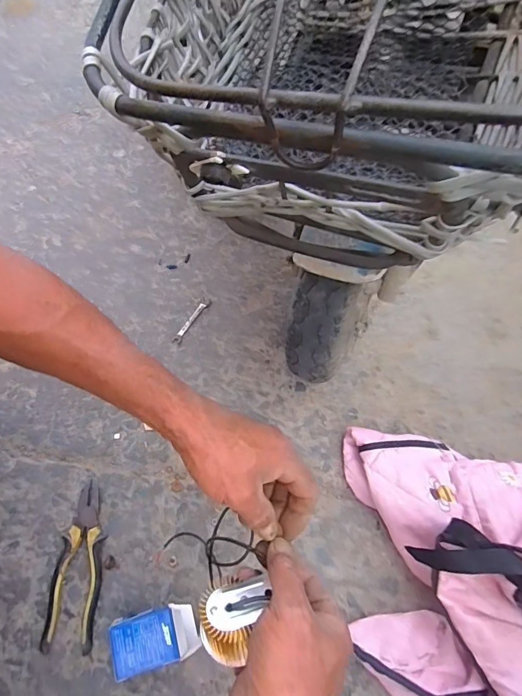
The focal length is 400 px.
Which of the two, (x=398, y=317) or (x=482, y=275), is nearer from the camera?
(x=398, y=317)

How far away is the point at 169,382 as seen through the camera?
306mm

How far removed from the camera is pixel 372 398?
75.1 cm

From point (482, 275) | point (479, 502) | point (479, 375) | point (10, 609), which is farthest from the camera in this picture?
point (482, 275)

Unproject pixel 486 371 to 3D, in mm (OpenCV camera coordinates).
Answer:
(403, 36, 842)

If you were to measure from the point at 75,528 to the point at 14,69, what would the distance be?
1303 millimetres

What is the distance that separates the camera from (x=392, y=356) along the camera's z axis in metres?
0.810

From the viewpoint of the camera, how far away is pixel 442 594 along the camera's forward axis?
0.529 metres

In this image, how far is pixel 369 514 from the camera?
0.646 m

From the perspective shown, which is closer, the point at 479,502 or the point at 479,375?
the point at 479,502

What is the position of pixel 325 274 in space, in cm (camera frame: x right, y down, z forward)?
(6.3, -8.3, 45.0)

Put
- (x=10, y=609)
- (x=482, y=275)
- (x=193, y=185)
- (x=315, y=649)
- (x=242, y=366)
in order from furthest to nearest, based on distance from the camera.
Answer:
(x=482, y=275) > (x=242, y=366) > (x=10, y=609) > (x=315, y=649) > (x=193, y=185)

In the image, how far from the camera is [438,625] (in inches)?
22.82

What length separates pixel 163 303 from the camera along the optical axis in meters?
0.744

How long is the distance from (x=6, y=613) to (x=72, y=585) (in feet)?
0.267

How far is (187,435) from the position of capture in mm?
304

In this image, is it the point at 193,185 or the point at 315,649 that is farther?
the point at 315,649

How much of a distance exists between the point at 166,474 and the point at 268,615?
0.340 m

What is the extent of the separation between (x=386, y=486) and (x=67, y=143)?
3.405 ft

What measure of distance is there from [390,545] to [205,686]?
30.5 centimetres

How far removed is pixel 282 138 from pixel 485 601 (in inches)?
22.70

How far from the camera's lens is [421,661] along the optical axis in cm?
55.2

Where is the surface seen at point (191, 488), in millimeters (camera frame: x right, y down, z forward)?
(-110, 203, 596)
